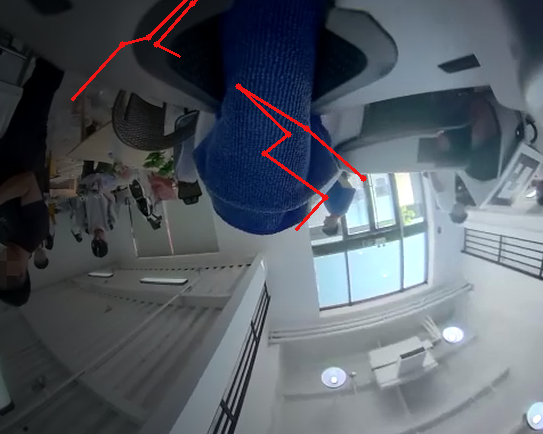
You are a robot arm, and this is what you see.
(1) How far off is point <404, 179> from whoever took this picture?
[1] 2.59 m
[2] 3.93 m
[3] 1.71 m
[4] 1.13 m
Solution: [2] 3.93 m
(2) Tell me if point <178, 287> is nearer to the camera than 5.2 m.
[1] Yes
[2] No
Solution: [1] Yes
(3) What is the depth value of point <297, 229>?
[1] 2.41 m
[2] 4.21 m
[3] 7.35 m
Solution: [2] 4.21 m
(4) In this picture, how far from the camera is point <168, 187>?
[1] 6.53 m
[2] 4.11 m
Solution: [2] 4.11 m
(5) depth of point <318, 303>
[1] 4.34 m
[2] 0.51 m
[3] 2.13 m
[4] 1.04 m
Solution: [1] 4.34 m
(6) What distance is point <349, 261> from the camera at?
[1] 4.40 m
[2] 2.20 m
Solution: [1] 4.40 m
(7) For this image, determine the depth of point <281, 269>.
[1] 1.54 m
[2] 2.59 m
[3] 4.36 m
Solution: [3] 4.36 m
